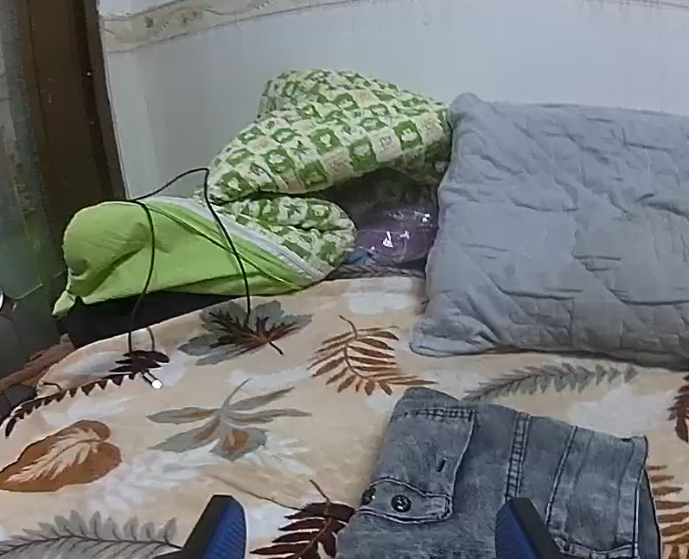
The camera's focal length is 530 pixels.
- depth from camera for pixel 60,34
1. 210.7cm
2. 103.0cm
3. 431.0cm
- 2.
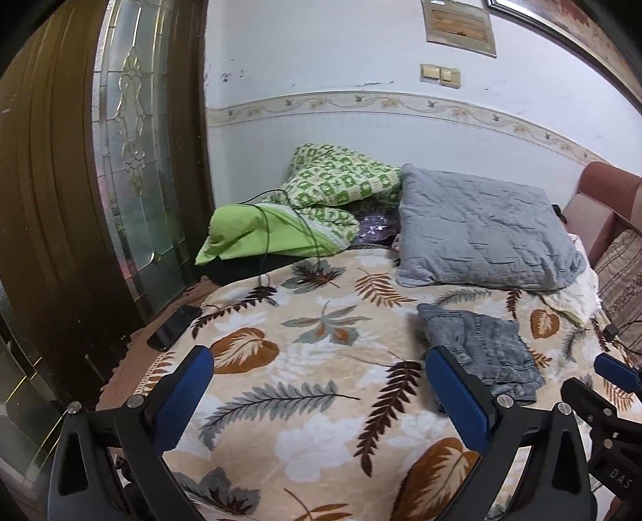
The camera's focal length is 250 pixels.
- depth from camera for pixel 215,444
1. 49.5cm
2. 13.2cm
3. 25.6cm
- 3.
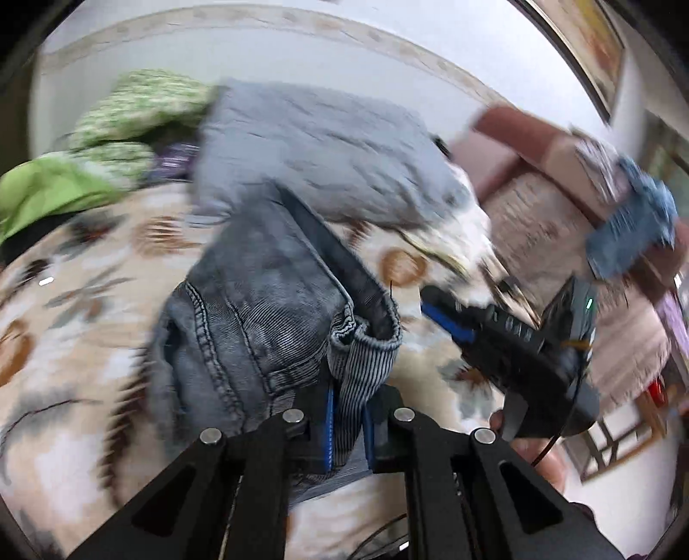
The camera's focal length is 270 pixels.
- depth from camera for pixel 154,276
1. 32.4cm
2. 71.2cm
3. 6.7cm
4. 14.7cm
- 1.
